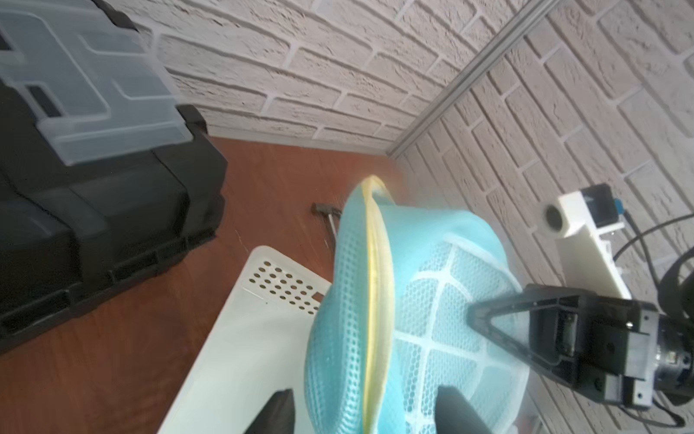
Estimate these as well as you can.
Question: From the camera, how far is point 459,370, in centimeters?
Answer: 21.1 centimeters.

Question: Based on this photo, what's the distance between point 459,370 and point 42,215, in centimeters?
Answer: Around 27.9 centimeters, point to point.

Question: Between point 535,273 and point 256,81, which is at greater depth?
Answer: The more distant is point 535,273.

